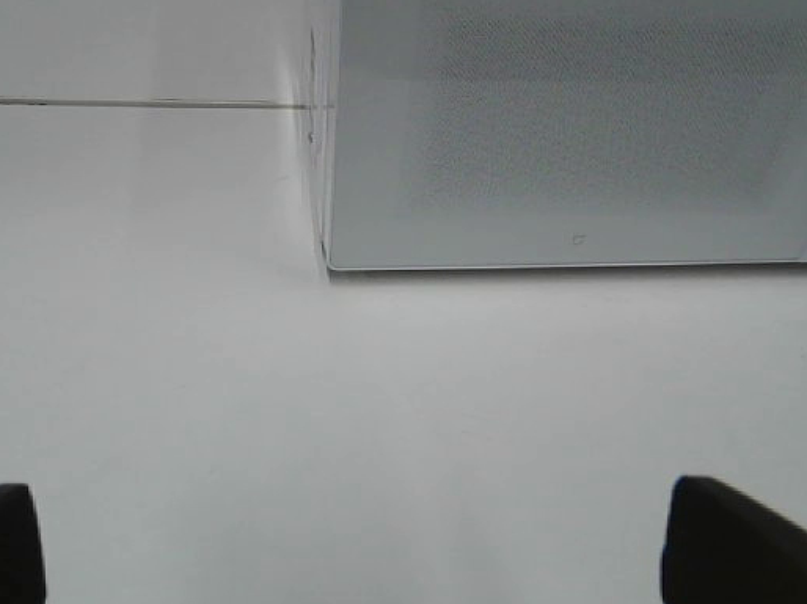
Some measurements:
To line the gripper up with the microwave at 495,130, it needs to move 86 mm right.
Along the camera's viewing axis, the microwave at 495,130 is 459 mm out.
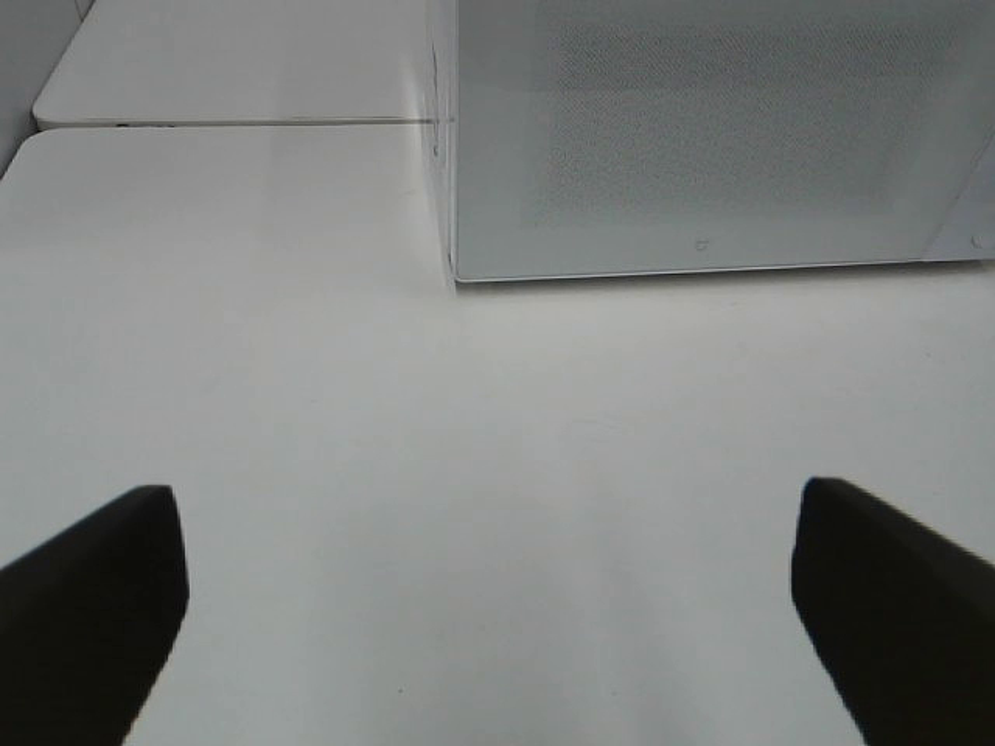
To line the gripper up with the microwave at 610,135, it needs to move 74 mm right.
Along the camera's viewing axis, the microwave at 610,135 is 456 mm out.
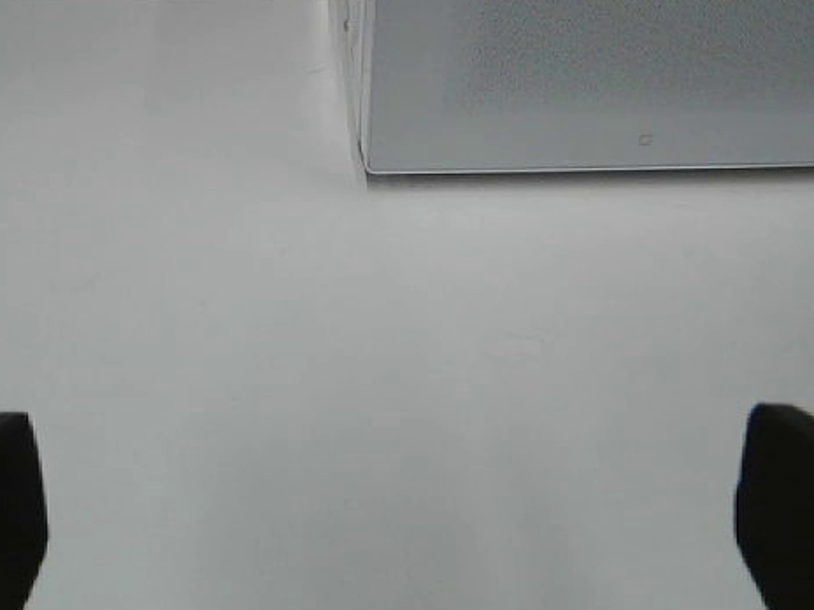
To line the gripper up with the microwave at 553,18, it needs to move 88 mm right.
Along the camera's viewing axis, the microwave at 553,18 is 459 mm out.
